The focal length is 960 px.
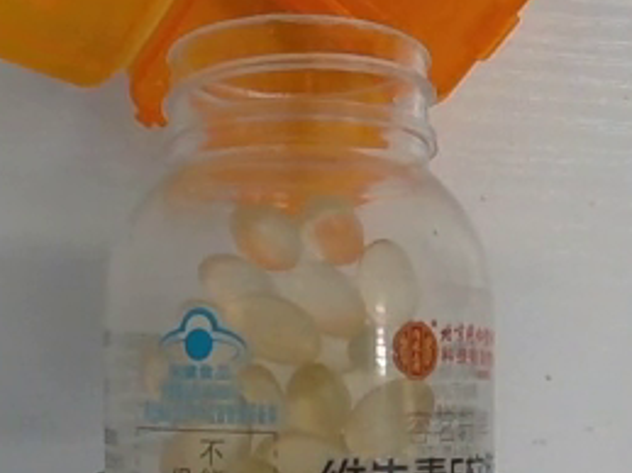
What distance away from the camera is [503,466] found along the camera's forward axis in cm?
19.7

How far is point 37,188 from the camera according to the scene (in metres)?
0.18

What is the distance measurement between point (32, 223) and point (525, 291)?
95 millimetres

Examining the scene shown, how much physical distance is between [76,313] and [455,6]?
97 millimetres

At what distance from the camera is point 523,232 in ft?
0.58

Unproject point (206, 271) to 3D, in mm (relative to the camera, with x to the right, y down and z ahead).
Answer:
(-13, 4, 110)

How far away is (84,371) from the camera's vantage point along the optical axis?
0.645 ft

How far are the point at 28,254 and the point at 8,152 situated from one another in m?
0.02

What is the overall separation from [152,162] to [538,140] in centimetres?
7.0

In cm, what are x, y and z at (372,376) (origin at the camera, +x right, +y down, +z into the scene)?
(0.6, 1.6, 10.6)

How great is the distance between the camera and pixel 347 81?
11.9cm

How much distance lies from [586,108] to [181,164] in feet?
0.26

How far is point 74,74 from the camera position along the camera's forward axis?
0.15 metres

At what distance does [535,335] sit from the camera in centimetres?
18.6

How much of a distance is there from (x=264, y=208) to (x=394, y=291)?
0.058 ft

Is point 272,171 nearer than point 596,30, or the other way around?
point 272,171

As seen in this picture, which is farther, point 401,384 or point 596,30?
point 596,30

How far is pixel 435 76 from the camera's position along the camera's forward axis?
0.15 metres

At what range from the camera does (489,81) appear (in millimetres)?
169

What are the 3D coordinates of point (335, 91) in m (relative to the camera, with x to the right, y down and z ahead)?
(0.002, -0.017, 0.118)
